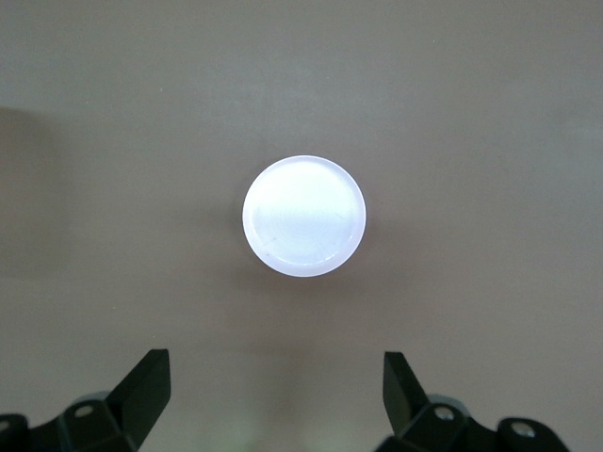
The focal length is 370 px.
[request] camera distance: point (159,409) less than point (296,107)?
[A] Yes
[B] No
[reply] [A] Yes
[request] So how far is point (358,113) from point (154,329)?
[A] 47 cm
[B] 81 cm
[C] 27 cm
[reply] [A] 47 cm
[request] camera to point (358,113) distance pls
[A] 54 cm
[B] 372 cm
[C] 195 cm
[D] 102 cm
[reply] [A] 54 cm
